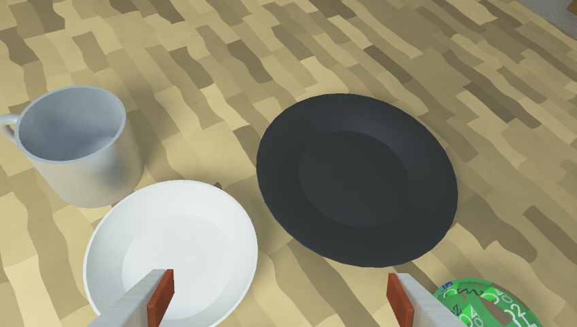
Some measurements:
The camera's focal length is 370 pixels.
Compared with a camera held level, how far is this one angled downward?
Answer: 56 degrees.
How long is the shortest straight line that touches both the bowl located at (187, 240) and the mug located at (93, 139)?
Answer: 23 millimetres.
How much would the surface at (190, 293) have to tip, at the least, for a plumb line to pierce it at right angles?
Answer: 0 degrees.
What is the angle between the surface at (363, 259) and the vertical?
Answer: 72 degrees.
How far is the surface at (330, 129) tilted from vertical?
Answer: 70 degrees.
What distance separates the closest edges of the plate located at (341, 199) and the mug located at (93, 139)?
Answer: 113 millimetres.
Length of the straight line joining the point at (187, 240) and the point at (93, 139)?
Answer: 156 millimetres.
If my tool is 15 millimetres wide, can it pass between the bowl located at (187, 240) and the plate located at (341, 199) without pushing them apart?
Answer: Yes.
